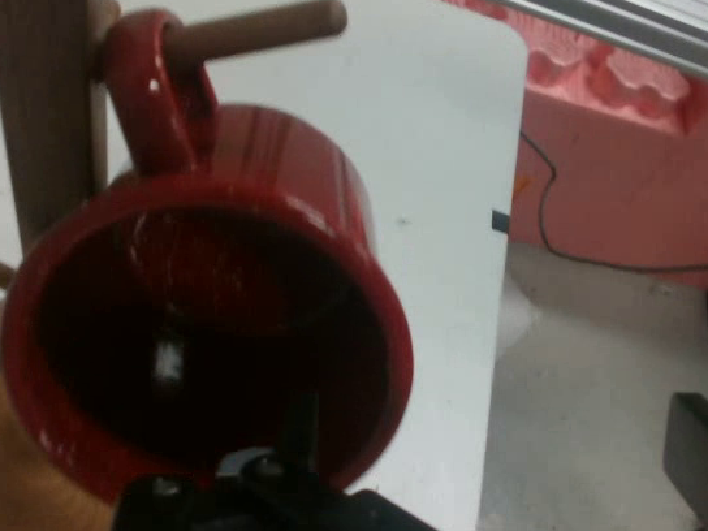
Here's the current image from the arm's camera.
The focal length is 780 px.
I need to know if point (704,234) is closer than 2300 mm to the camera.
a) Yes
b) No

a) Yes

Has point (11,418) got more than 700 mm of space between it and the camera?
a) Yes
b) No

b) No

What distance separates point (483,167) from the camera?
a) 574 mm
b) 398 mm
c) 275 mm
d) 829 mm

a) 574 mm

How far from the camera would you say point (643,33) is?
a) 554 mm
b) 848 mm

b) 848 mm

